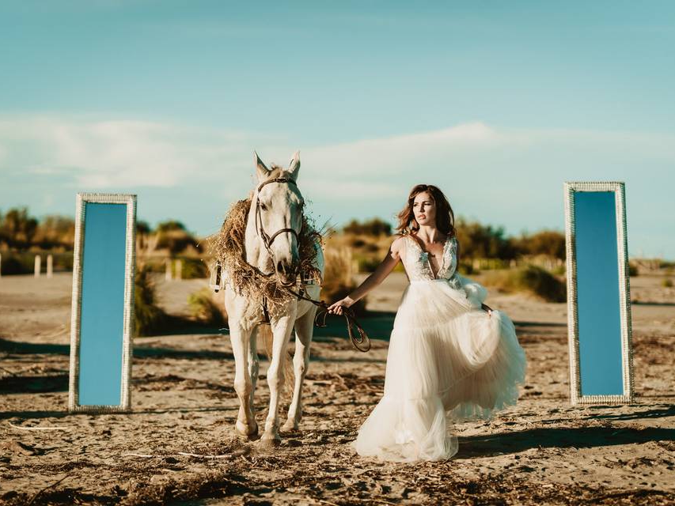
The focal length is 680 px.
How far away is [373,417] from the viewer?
5.73 metres

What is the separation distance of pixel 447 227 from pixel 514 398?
164 cm

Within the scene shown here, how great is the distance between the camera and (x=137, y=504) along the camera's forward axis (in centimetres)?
452

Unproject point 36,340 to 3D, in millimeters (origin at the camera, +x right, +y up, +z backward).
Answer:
(-6024, -1752, -13550)

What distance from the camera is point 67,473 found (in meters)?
5.39

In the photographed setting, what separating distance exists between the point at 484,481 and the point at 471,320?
140 cm

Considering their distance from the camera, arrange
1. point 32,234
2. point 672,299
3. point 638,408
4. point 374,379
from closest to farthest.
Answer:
point 638,408 < point 374,379 < point 672,299 < point 32,234

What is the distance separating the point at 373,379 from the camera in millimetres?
10319

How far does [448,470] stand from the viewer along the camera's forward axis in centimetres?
523

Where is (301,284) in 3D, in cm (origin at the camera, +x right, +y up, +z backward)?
(-33, -29, -618)

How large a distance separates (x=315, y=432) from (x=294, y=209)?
8.04 feet

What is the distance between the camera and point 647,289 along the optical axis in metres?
32.2

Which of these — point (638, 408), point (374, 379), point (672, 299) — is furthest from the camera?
point (672, 299)

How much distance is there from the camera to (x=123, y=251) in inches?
313

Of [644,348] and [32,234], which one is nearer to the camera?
[644,348]

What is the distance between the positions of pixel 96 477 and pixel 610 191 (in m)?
6.35

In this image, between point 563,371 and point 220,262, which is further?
point 563,371

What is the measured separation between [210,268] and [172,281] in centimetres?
1816

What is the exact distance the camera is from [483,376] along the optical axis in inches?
234

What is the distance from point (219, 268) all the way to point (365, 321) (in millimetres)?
11427

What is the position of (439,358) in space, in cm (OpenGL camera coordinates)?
(88, -91, -582)

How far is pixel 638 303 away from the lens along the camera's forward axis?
24.9 meters

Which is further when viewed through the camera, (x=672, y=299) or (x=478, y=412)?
(x=672, y=299)
